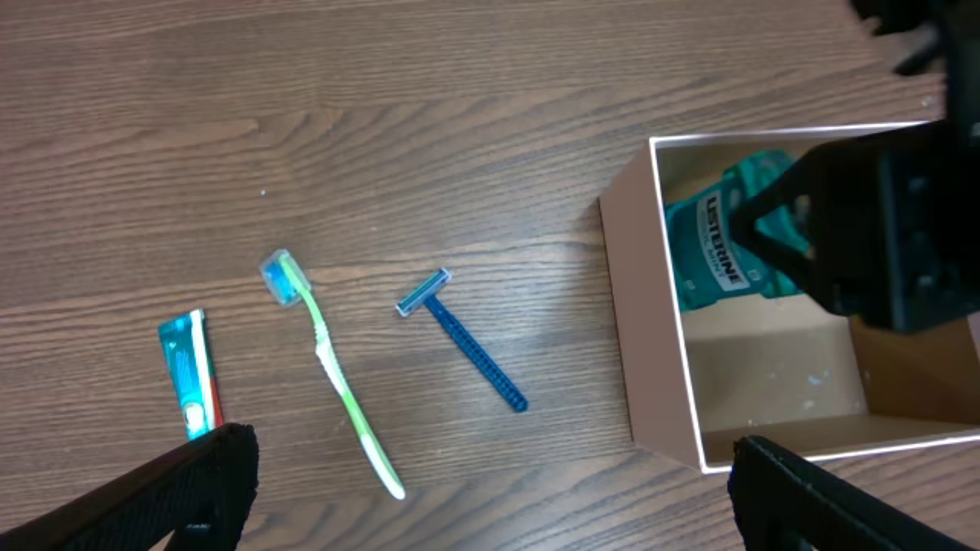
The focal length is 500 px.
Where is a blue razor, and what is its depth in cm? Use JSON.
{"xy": [423, 296], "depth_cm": 34.6}
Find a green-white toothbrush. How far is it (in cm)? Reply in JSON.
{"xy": [287, 282], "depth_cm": 34.7}
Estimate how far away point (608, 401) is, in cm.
35.7
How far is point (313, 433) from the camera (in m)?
0.338
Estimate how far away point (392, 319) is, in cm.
35.7
